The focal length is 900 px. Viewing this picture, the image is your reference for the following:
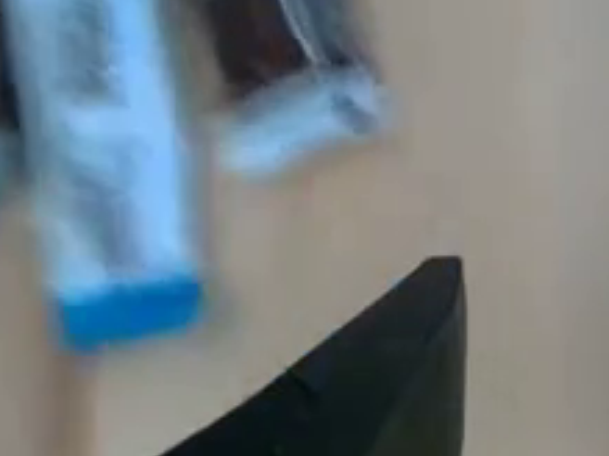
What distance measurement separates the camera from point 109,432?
0.195 metres

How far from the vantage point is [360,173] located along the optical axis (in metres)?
0.177

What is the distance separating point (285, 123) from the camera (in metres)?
0.178

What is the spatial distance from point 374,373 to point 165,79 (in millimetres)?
117

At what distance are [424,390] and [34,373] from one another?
139mm

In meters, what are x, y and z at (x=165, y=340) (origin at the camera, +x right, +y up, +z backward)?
(-0.026, -0.022, -0.192)

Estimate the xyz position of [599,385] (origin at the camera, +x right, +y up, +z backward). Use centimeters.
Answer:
(5.2, -2.8, -15.6)

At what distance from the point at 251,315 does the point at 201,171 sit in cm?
3.1

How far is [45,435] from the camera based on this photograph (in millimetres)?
201

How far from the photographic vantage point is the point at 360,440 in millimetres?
66

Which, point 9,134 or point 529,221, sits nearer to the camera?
point 529,221

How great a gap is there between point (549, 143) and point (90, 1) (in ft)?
0.307

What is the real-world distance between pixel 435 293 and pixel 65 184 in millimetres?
110

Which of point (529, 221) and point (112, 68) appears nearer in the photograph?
point (529, 221)

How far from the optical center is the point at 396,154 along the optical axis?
17.4cm

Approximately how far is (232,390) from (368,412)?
4.67 inches

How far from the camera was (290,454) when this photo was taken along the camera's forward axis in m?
0.065

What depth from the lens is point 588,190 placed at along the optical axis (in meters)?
0.158

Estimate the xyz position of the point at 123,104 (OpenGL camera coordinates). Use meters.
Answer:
(-0.033, 0.024, -0.183)

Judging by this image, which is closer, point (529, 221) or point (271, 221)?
point (529, 221)

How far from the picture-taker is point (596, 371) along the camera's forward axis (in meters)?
0.157
